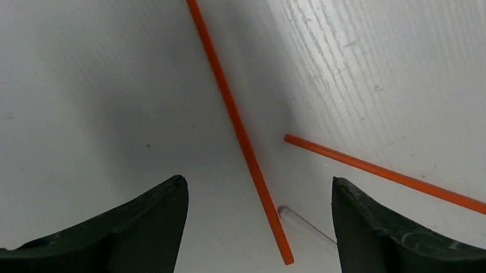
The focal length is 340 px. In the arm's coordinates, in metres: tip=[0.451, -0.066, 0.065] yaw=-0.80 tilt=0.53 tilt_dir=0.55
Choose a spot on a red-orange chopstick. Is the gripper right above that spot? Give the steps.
Red-orange chopstick: at (462, 200)
Where the gripper would land: (250, 141)
Offset right in the picture ~ 0.139 m
Offset up in the picture ~ -0.047 m
Picture right, in the arm's axes = (cos(yaw), sin(yaw)) = (cos(-0.80), sin(-0.80)) = (0.697, -0.717)
Picture up, in the arm's axes = (-sin(yaw), cos(yaw)) = (0.717, 0.697)
Move = offset right * picture right + offset up * picture up = 0.139 * (0.697, -0.717) + (-0.047) * (0.717, 0.697) = (0.063, -0.132) m
New position = tip + move = (0.451, -0.066) + (0.063, -0.132) = (0.514, -0.198) m
Distance to move = sqrt(0.063**2 + (-0.132)**2) = 0.146 m
Lined up (within 0.02 m)? 0.146 >= 0.02, so no
